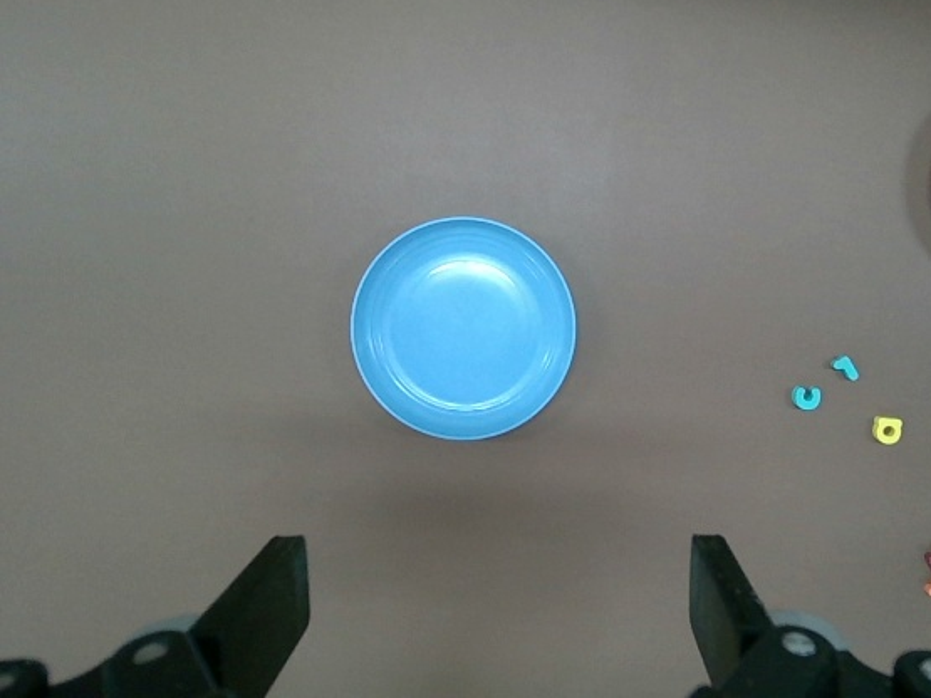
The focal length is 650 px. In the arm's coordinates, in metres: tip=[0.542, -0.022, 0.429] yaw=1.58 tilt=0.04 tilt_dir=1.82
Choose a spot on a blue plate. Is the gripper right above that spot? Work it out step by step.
Blue plate: at (462, 328)
Going straight down, the gripper lands at: (511, 334)
Gap right in the picture ≈ -0.044 m
Gap up in the picture ≈ 0.007 m
Picture right, in the arm's axes = (cos(yaw), sin(yaw)) = (cos(1.58), sin(1.58)) = (-0.009, 1.000)
Picture up, in the arm's axes = (-sin(yaw), cos(yaw)) = (-1.000, -0.009)
Move = gap right × picture right + gap up × picture up = -0.044 × (-0.009, 1.000) + 0.007 × (-1.000, -0.009) = (-0.007, -0.044) m
New position = tip + move = (0.542, -0.022) + (-0.007, -0.044) = (0.535, -0.066) m
Distance to move = √((-0.007)² + (-0.044)²) = 0.045 m
Lined up (within 0.02 m)? 0.045 ≥ 0.02, so no
